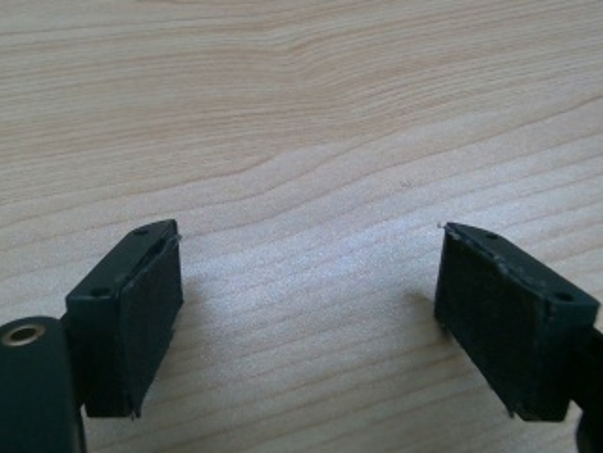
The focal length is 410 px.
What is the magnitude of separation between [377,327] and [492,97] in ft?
0.32

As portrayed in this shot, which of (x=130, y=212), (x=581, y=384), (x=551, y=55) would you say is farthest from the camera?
(x=551, y=55)

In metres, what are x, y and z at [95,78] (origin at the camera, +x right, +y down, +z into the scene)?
(-0.075, -0.053, 0.142)

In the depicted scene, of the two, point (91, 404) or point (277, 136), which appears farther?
point (277, 136)

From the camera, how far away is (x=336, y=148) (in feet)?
0.43

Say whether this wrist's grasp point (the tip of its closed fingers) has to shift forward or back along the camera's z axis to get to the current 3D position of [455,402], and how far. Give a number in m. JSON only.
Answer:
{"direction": "back", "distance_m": 0.017}

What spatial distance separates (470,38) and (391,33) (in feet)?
0.10

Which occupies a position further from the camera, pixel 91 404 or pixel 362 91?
pixel 362 91

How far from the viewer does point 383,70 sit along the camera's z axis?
15.2cm

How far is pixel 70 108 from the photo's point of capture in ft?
0.44

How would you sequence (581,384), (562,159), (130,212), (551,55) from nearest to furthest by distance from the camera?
(581,384) < (130,212) < (562,159) < (551,55)

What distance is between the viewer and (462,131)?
140mm

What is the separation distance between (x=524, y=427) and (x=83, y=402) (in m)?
0.09

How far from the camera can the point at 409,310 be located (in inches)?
4.22

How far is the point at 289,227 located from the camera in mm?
117

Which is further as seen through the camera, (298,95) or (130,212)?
(298,95)

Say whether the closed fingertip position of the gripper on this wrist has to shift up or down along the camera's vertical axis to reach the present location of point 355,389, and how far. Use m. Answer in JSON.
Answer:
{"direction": "down", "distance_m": 0.031}

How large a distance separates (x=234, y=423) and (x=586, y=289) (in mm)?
98

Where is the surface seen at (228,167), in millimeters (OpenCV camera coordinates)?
(-23, -18, 126)

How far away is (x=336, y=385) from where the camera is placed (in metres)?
0.10

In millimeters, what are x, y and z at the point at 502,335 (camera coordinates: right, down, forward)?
(33, 18, 71)

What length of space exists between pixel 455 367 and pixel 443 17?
139 mm

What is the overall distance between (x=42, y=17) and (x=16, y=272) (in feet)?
0.37

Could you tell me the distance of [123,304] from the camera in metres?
0.06

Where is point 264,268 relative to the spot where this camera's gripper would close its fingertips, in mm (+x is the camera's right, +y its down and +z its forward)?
(-11, 4, -4)

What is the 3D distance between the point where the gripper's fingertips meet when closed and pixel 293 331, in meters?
0.02

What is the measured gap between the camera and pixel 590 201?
0.13m
